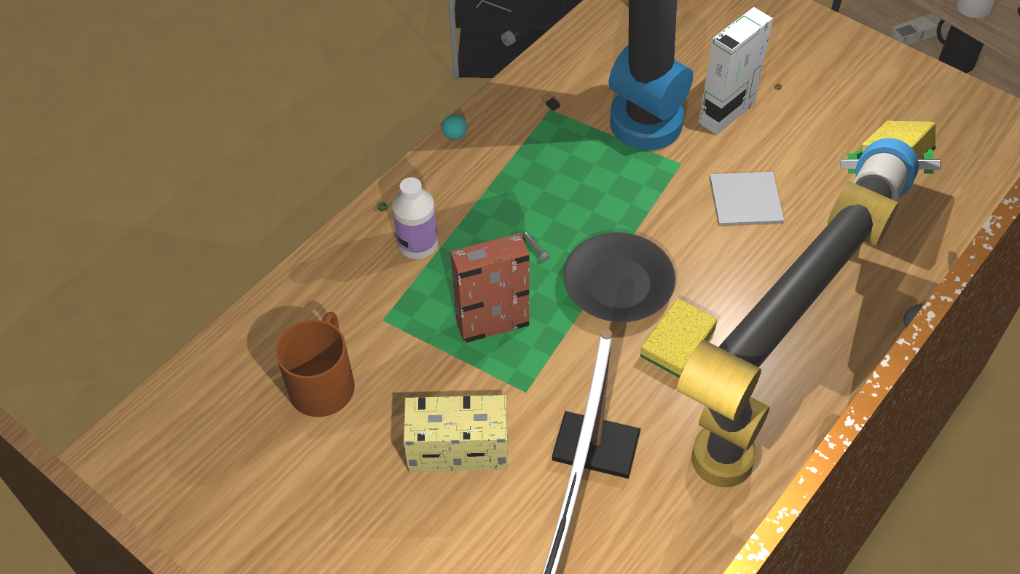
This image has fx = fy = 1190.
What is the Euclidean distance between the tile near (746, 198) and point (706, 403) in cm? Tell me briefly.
65 cm or so.
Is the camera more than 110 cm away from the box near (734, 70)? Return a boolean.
True
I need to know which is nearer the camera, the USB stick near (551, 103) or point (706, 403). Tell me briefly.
Point (706, 403) is closer to the camera.
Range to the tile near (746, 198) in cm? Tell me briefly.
Somewhere near 179 cm.
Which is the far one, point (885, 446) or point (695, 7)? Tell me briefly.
point (695, 7)
